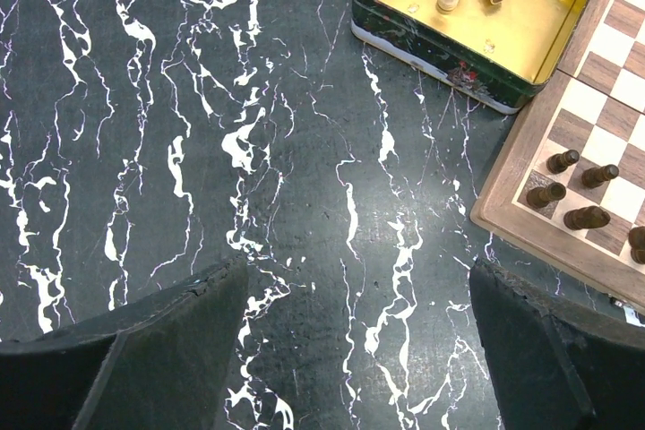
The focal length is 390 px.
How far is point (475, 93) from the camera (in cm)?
33.4
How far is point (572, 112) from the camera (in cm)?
31.6
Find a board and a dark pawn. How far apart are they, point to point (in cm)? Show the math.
Board: at (588, 116), depth ≈ 31.6 cm
Dark pawn: at (598, 175), depth ≈ 29.3 cm
Offset across the image ≈ 5.1 cm
Depth offset = 31.6 - 29.3 = 2.3 cm
Distance = √(offset across the image² + depth offset²) = √(5.1² + 2.3²) = 5.6 cm
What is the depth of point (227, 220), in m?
0.320
